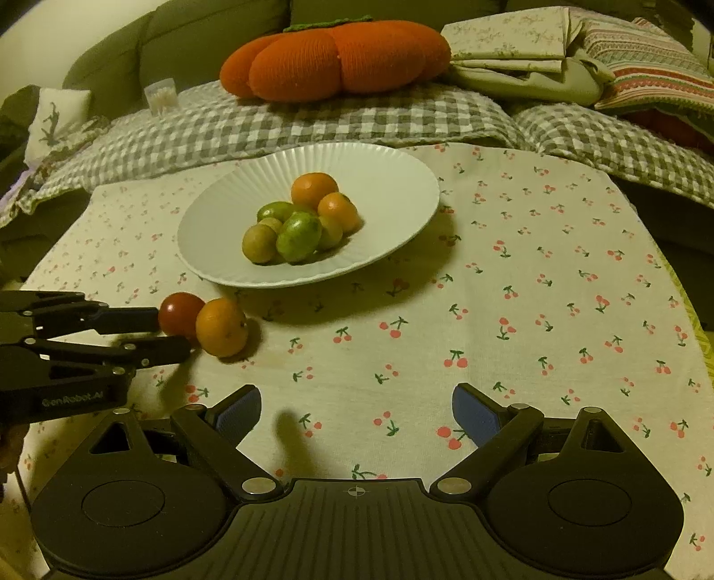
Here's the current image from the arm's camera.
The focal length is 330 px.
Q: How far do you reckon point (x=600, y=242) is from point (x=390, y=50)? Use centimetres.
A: approximately 33.1 centimetres
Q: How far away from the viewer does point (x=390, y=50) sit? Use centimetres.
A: approximately 32.4 centimetres
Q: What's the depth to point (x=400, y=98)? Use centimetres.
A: approximately 38.4 centimetres
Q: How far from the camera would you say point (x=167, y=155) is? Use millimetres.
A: approximately 411 millimetres
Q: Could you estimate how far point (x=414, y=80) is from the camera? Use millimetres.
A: approximately 385 millimetres
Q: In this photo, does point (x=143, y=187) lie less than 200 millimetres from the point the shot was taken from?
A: no
